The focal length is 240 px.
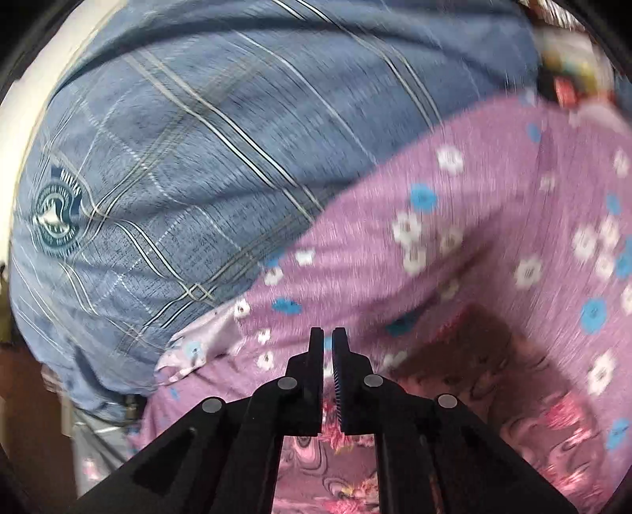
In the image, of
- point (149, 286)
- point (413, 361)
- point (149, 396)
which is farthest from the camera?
point (149, 396)

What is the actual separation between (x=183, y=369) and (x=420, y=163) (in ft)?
1.10

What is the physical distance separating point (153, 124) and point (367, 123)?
18.9 cm

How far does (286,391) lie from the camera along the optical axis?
7.4 centimetres

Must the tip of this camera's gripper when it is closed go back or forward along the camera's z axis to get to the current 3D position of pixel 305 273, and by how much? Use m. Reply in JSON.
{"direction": "forward", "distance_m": 0.055}

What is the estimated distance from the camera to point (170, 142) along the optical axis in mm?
158

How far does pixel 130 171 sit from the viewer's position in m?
0.16

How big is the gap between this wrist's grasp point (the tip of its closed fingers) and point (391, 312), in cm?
5.3

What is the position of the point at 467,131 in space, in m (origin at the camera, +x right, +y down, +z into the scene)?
(0.122, -0.116, 0.150)

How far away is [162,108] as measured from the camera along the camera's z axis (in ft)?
0.46

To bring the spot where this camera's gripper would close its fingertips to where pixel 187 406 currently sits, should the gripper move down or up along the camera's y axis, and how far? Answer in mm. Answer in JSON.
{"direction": "down", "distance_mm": 139}

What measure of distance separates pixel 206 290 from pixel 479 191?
262 mm

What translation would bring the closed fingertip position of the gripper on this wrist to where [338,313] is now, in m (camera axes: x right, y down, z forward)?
(0.012, -0.006, 0.043)

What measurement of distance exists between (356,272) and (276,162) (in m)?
0.11

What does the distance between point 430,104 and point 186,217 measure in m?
0.25

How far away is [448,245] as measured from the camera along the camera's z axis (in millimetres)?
145

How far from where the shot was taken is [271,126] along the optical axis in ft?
0.55

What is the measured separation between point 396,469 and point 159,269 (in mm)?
259

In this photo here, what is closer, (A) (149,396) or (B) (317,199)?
(B) (317,199)

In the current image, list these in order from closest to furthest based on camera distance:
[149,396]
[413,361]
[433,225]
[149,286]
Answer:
[413,361]
[433,225]
[149,286]
[149,396]

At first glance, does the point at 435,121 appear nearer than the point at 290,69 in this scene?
No

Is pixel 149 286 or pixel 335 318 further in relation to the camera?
pixel 149 286

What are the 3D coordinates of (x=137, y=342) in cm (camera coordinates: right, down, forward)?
(-25.4, 10.0, 25.5)

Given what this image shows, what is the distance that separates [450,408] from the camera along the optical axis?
61 mm

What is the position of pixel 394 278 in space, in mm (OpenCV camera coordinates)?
(51, 6, 160)

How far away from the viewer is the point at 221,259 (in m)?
0.22

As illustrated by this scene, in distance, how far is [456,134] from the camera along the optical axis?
0.505ft
